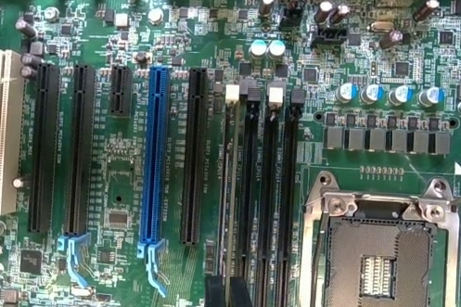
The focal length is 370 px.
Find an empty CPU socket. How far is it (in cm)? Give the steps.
Position in the image: (377, 266)
Edges: (327, 273), (426, 279)
Size in pixels = √((426 − 327)² + (279 − 273)²) = 99 px
Real size ≈ 4.8 cm
Depth = focal length × real size / size in pixels = 370 × 4.8 / 99 = 17.9 cm
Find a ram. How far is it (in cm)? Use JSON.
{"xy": [226, 201], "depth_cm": 19.1}
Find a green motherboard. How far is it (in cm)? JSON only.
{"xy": [132, 192], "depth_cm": 19.7}
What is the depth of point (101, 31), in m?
0.200
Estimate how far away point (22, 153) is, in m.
0.201
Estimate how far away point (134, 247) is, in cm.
19.6
